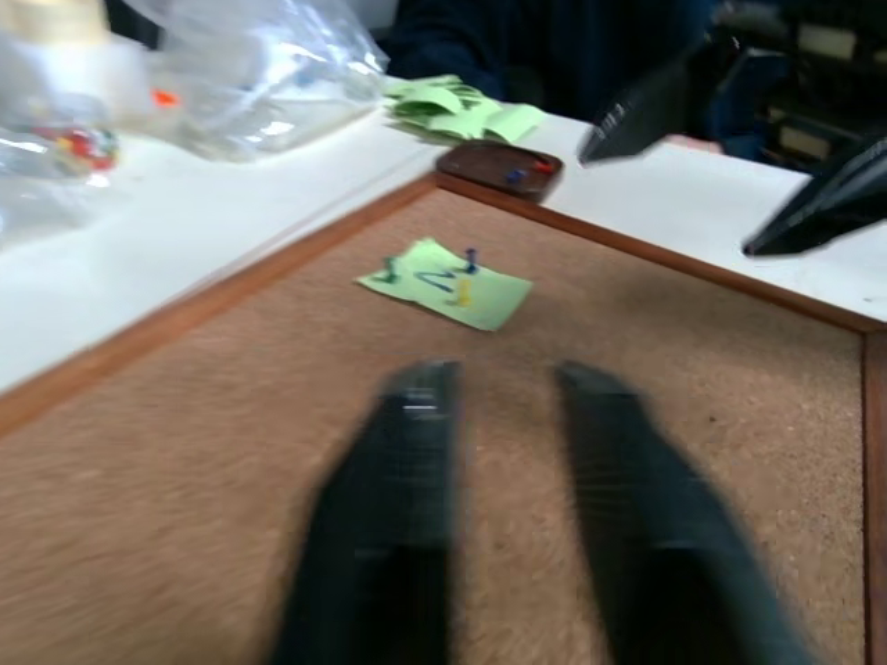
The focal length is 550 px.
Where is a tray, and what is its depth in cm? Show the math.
Position in the image: (501, 168)
Edge pixels: (448, 151), (556, 183)
Apparent size = √((556 - 448)² + (183 - 151)²) = 113 px
True size ≈ 9.3 cm
Depth = focal length · true size / apparent size = 550 · 9.3 / 113 = 45.3 cm
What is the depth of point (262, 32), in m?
0.410
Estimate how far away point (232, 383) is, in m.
0.214
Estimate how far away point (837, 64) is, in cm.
18.3
